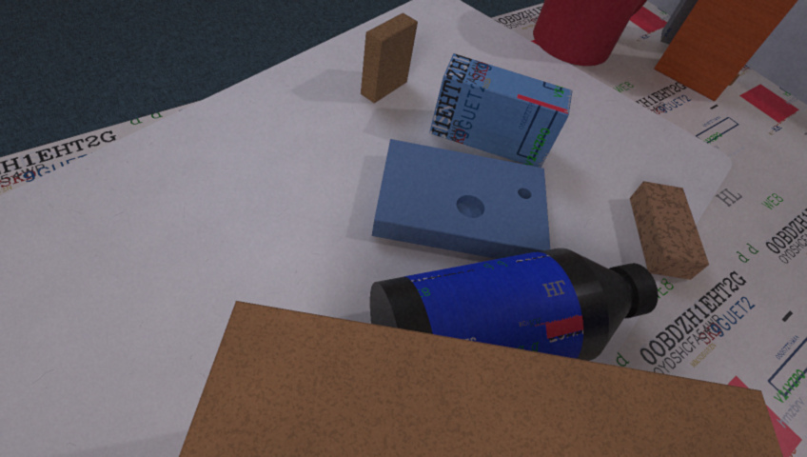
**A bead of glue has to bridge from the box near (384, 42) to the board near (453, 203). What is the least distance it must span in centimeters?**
6

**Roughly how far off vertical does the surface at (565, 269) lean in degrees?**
78

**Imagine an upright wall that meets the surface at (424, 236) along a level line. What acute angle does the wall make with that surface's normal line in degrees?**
90

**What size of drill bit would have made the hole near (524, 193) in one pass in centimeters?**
1

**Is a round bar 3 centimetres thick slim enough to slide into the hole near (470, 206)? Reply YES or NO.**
NO

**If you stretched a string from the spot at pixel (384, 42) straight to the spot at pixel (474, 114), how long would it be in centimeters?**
8

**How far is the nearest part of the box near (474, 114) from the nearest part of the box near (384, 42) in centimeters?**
4

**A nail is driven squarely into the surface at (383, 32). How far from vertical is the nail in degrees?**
1

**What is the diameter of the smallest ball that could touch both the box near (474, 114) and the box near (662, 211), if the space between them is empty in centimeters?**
7

